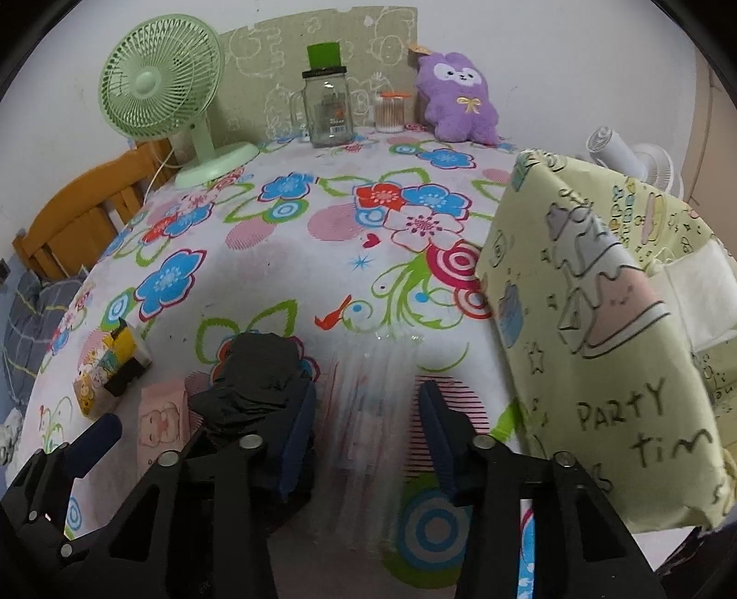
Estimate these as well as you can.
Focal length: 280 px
Q1. What's the distance from my viewpoint to the surface at (x=461, y=333) (inches)? Leave out the unit.
A1. 6.4

Q2. How much deeper does the surface at (x=170, y=220) sit in the image than the surface at (x=252, y=384) (inches)? Leave out the unit.
A2. 7.8

Q3. What's the difference between how far the surface at (x=258, y=307) is and how far the surface at (x=370, y=394) is from the camera (inches)? Leave out the unit.
A3. 1.8

